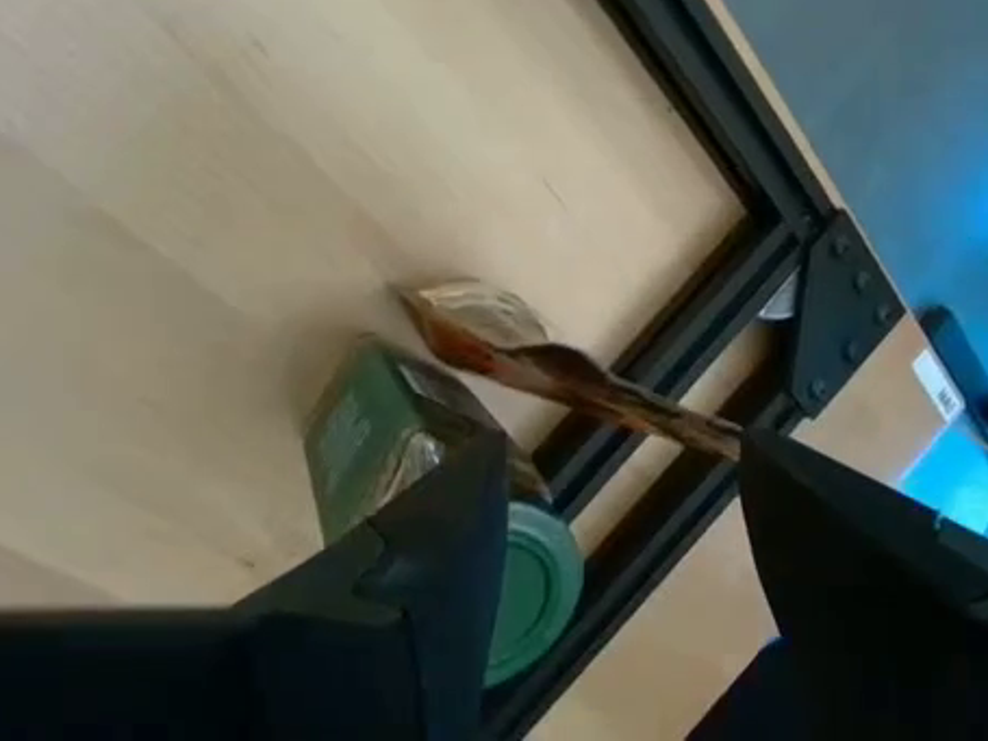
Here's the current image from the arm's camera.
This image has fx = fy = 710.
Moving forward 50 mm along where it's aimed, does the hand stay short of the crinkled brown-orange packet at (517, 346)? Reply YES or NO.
YES.
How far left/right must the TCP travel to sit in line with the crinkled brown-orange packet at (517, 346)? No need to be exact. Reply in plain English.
20 mm to the left or so.
